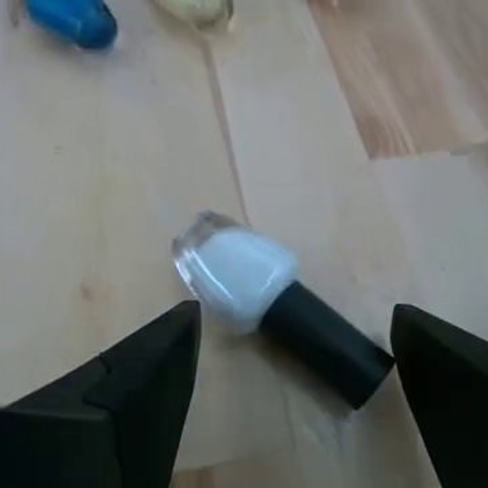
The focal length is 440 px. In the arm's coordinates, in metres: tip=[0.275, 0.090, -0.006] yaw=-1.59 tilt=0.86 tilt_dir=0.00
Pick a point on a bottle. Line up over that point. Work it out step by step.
Bottle: at (237, 266)
Going straight down, the gripper lands at: (298, 320)
Gap right in the image ≈ -0.015 m
Gap up in the image ≈ 0.014 m
Image right, in the arm's axes = (cos(yaw), sin(yaw)) = (cos(-1.59), sin(-1.59)) = (-0.019, -1.000)
Image up, in the arm's axes = (-sin(yaw), cos(yaw)) = (1.000, -0.019)
Move = gap right · image right + gap up · image up = -0.015 · (-0.019, -1.000) + 0.014 · (1.000, -0.019) = (0.014, 0.015) m
Goal = tip + move = (0.275, 0.090) + (0.014, 0.015) = (0.289, 0.105) m
Length of the move = √(0.014² + 0.015²) = 0.021 m
Lined up to begin with (within 0.02 m)? 0.021 ≥ 0.02, so no
